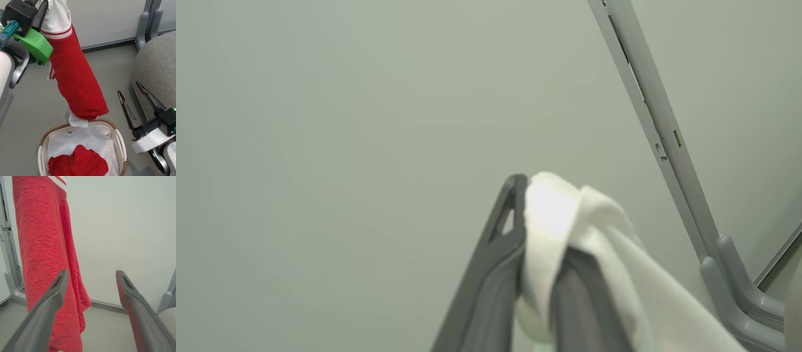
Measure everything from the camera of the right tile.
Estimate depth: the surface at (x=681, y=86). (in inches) It's roughly 27.7 in from the lens.
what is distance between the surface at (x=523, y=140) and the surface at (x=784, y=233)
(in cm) Close to 75.6 cm.
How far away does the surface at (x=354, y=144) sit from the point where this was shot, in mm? Roughly 488 mm from the viewpoint.
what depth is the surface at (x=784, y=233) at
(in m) Roughly 0.851 m.
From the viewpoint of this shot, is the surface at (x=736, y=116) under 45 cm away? no
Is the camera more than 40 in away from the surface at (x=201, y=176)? no
